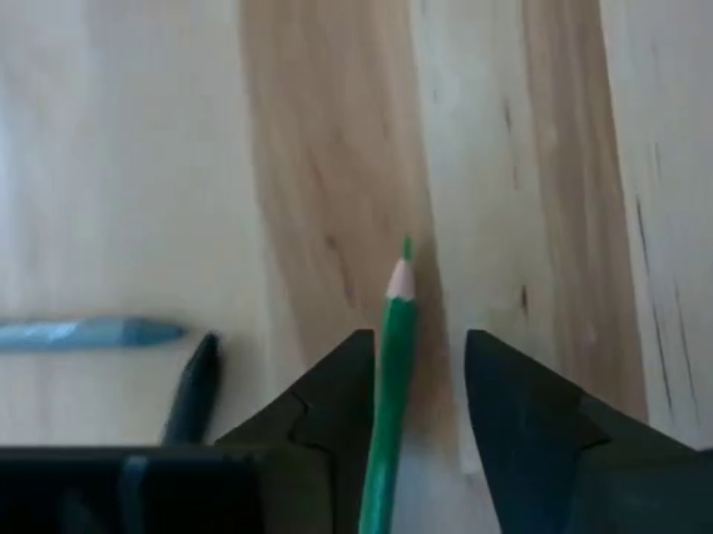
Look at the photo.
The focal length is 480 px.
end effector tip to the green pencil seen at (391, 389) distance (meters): 0.011
